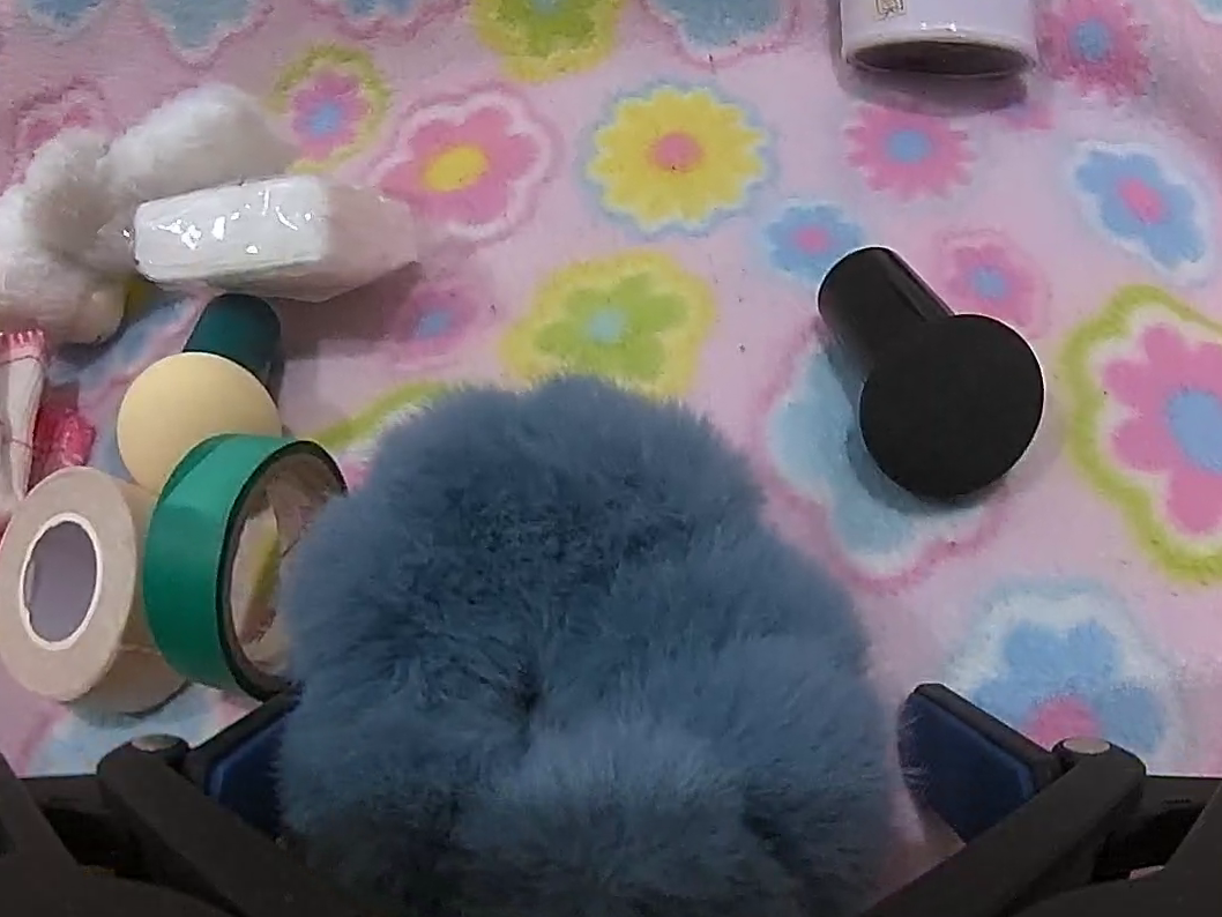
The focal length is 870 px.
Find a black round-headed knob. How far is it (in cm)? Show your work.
Pixel: (934, 389)
Edge pixels: (868, 453), (957, 314)
Size in the image = √((957 - 868)² + (453 - 314)²) = 165 px
True size ≈ 3.2 cm
Depth = focal length × true size / size in the image = 870 × 3.2 / 165 = 16.9 cm
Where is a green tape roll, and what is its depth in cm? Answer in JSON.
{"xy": [207, 563], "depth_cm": 12.8}
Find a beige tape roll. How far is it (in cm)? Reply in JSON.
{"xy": [68, 586], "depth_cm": 14.9}
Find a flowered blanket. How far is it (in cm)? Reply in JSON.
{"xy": [675, 153], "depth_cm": 24.1}
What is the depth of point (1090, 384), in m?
0.177
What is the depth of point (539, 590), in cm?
12.3
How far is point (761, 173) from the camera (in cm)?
23.2
